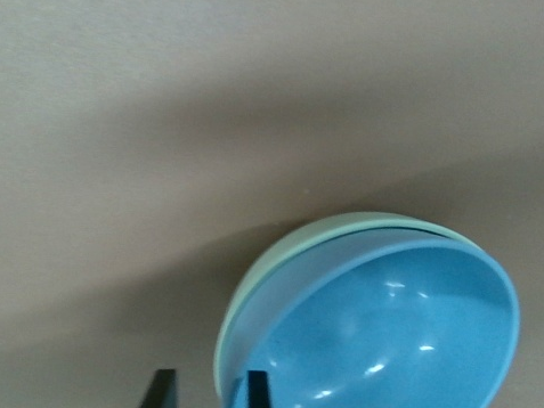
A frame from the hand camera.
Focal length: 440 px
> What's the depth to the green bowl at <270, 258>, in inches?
7.6 in
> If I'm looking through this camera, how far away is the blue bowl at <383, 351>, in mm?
229 mm
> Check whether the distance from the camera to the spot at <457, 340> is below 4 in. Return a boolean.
false
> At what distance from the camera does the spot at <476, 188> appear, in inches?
9.3 in
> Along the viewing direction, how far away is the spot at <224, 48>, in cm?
19.7 cm
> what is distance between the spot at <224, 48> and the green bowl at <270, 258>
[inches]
3.7 in
